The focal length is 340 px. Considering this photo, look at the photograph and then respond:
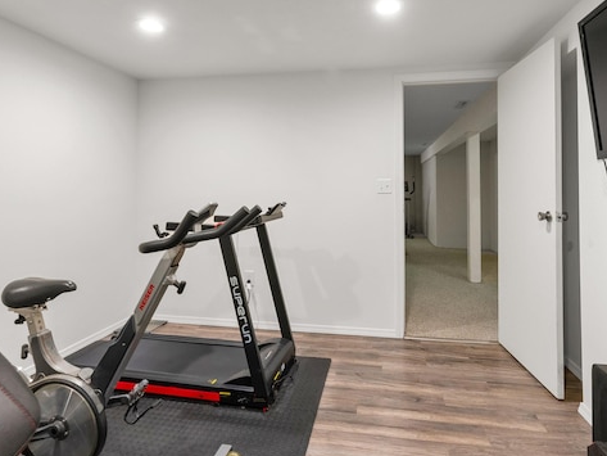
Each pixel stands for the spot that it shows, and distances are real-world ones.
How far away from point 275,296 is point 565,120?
2.33m

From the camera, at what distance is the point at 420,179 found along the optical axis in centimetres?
1033

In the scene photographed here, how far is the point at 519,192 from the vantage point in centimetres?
220

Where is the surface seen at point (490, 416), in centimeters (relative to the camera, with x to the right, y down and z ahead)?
(101, 100, 174)

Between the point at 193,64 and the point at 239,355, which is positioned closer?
the point at 239,355

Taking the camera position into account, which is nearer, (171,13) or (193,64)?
(171,13)

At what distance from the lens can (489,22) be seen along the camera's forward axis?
199 centimetres

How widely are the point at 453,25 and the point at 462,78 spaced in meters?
0.67

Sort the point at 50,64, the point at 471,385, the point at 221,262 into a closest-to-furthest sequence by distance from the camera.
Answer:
the point at 471,385 → the point at 50,64 → the point at 221,262

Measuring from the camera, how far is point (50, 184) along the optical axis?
2.55 meters

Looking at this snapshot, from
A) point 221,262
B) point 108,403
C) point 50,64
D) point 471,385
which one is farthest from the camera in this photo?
point 221,262

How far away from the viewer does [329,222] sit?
2.95 metres

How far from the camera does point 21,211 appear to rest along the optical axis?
2375 millimetres

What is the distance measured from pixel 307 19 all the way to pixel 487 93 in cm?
255

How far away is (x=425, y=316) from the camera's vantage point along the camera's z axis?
10.7 feet

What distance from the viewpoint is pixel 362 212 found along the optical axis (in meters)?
2.87

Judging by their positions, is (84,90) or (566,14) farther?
(84,90)

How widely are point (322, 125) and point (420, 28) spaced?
107cm

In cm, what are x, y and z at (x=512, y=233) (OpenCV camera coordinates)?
(151, 4, 232)

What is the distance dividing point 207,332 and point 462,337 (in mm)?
2210

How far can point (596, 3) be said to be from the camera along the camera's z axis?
5.27ft

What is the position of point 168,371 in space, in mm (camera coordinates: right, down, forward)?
(-816, 884, 2193)

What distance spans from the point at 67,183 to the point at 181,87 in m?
1.26
